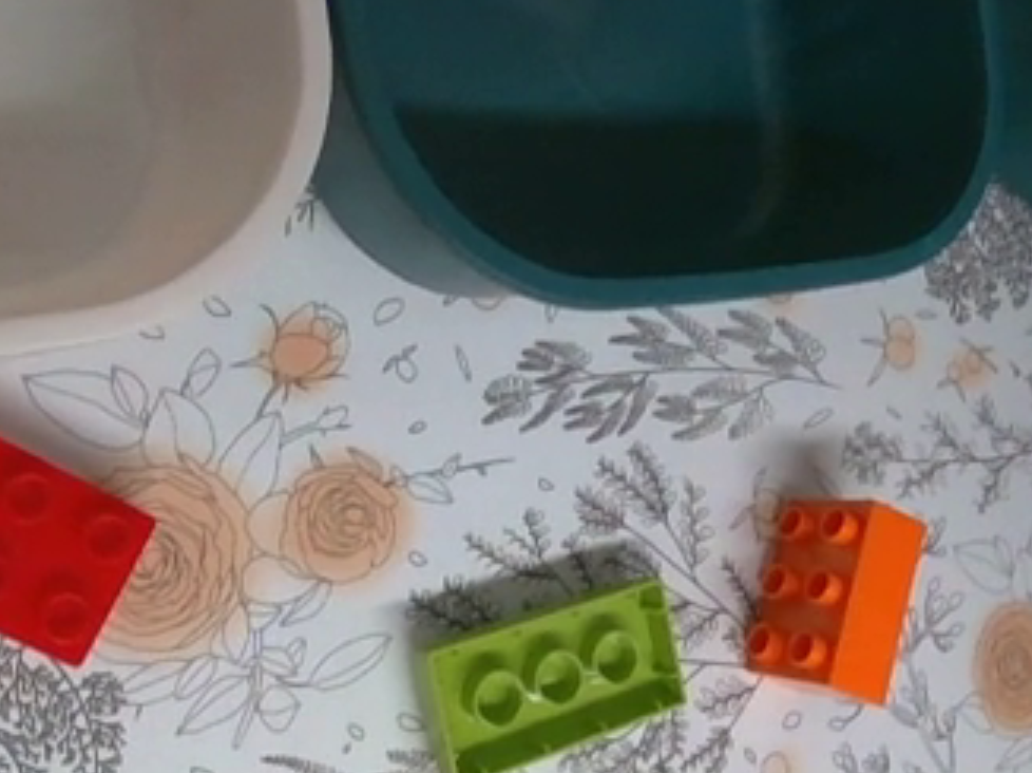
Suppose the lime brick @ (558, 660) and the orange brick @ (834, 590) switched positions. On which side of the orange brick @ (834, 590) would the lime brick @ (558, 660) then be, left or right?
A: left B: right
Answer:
B
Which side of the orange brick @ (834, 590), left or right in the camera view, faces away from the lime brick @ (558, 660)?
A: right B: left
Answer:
A
